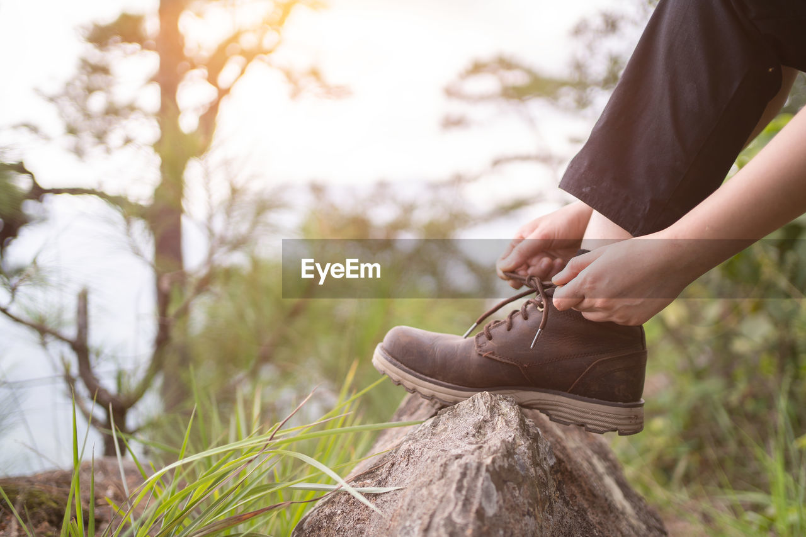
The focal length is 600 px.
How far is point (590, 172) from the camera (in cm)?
61.8
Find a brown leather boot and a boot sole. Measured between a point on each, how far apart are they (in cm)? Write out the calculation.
Brown leather boot: at (529, 364), depth ≈ 63.9 cm
Boot sole: at (527, 399), depth ≈ 65.5 cm
Gap across the image ≈ 4.1 cm
Depth gap = 65.5 - 63.9 = 1.6 cm
Distance = √(gap across the image² + depth gap²) = √(4.1² + 1.6²) = 4.4 cm
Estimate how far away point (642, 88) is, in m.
0.614
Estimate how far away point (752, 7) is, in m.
0.545
